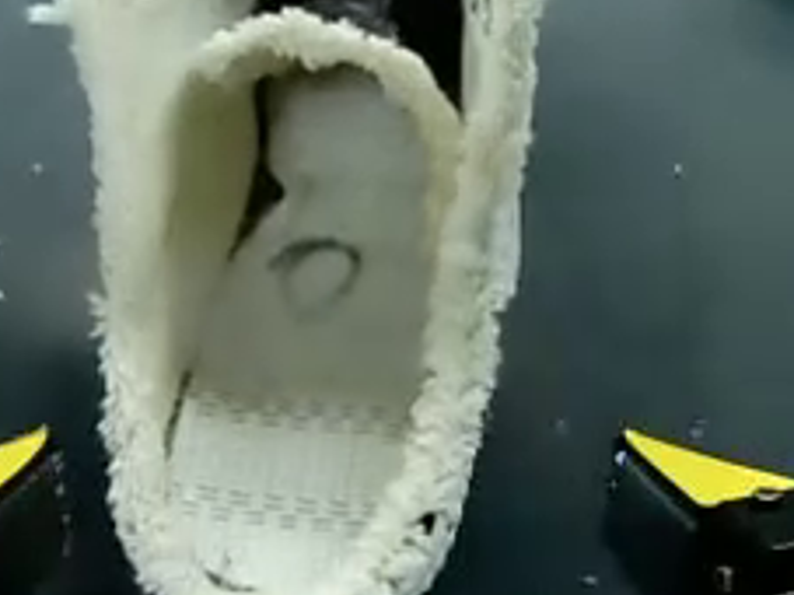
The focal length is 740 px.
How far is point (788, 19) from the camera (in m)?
0.30
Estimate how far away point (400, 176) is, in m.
0.20
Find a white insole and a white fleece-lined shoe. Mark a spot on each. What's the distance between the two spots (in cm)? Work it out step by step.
White insole: pixel (306, 383), depth ≈ 17.1 cm
White fleece-lined shoe: pixel (306, 26), depth ≈ 13.8 cm
Offset in the image plane ≈ 7.7 cm
Depth offset = 17.1 - 13.8 = 3.3 cm
Distance = sqrt(offset in the image plane^2 + depth offset^2) = sqrt(7.7^2 + 3.3^2) = 8.4 cm
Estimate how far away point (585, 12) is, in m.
0.29
